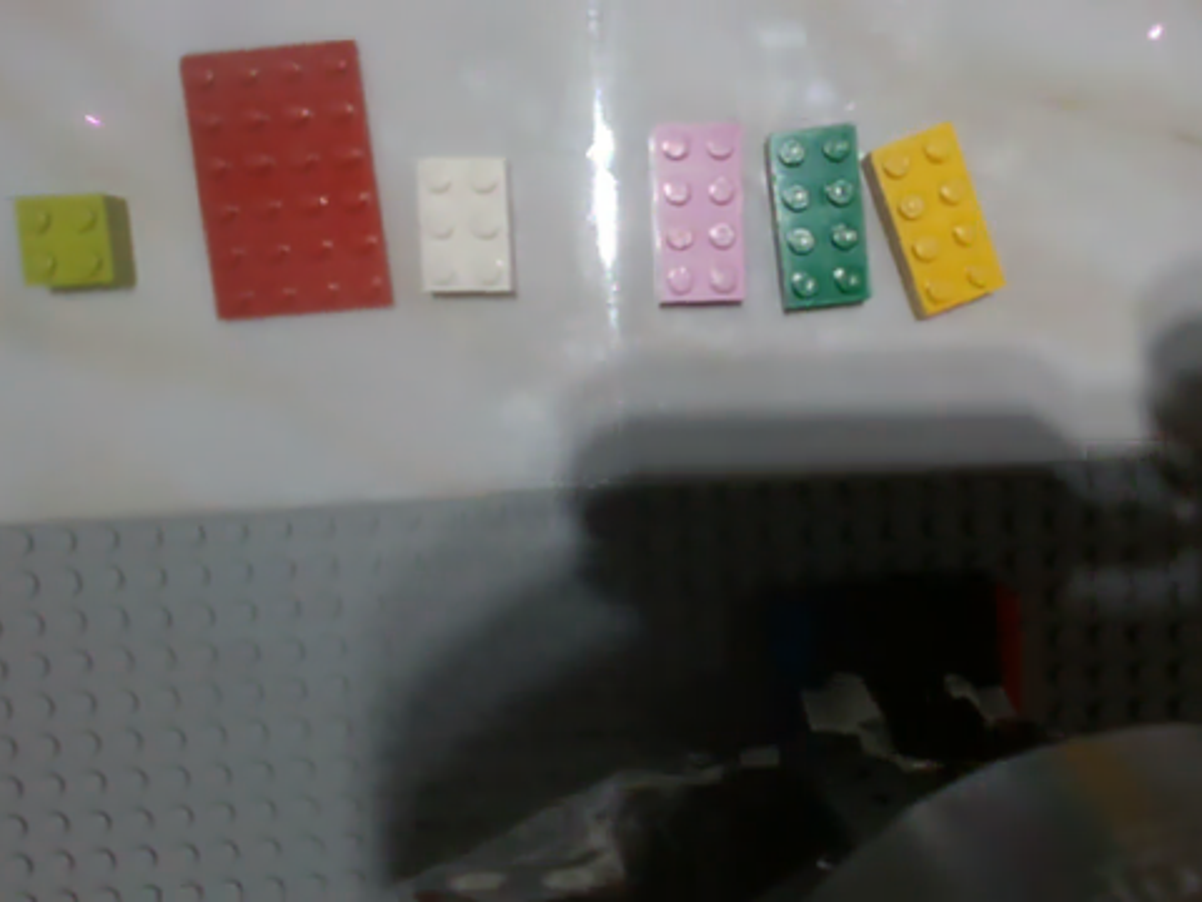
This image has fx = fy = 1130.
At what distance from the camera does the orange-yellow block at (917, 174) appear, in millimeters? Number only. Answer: 210
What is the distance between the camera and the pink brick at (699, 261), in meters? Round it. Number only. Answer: 0.21
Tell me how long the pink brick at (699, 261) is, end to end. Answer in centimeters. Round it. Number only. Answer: 3
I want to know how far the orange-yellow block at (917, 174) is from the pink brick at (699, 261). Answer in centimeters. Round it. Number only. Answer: 4
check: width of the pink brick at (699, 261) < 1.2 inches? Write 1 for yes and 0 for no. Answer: 1
